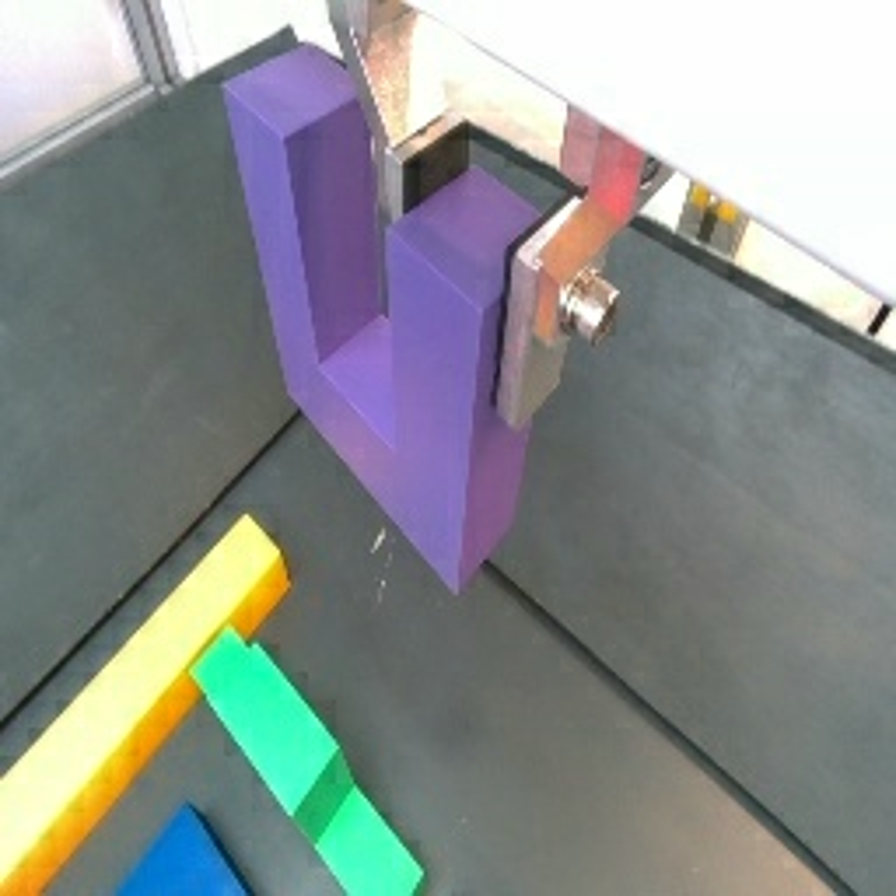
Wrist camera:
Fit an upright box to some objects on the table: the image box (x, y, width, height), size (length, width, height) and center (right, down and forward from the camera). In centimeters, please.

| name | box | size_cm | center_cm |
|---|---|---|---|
| green block | [192, 630, 162, 210] | [11.3, 3.0, 10.1] | [-10.1, 11.8, 30.5] |

